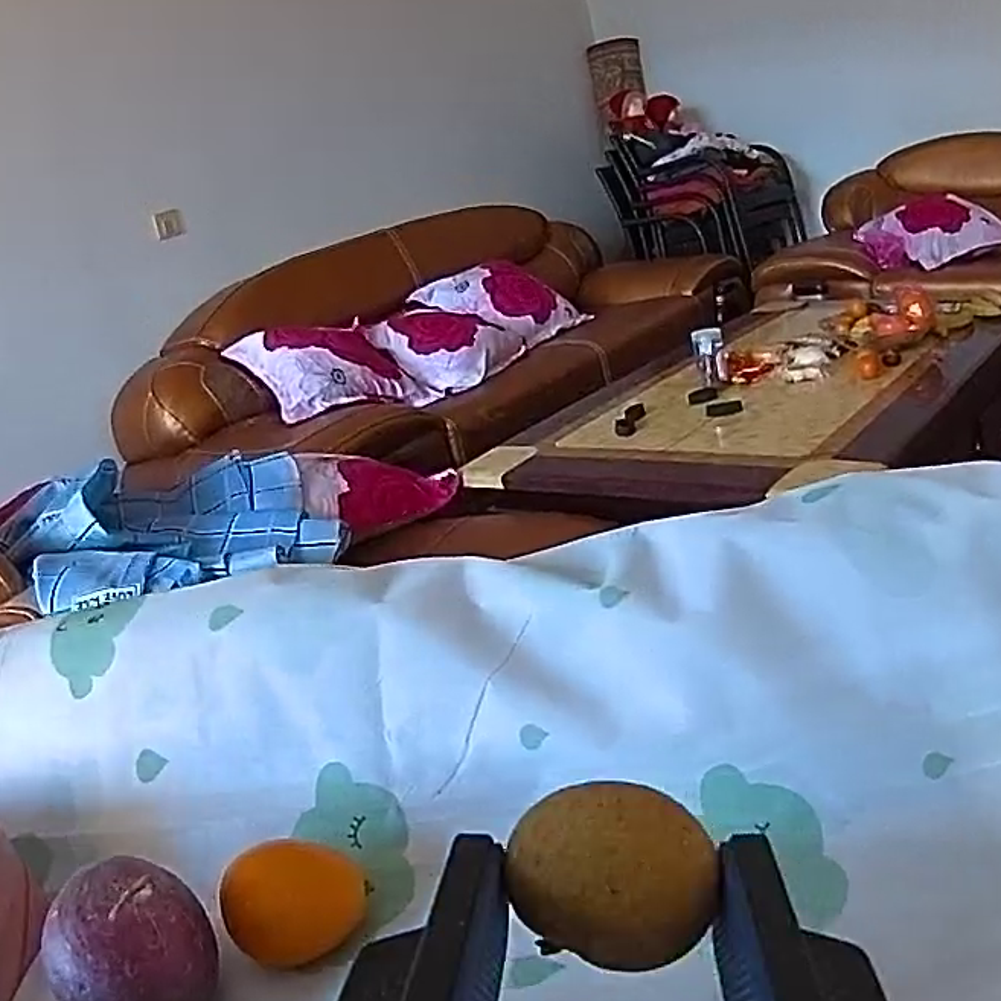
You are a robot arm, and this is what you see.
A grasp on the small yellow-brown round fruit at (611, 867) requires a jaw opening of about 0.026 meters.
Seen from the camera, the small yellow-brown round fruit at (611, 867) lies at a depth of 0.110 meters.
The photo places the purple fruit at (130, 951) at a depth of 0.202 meters.
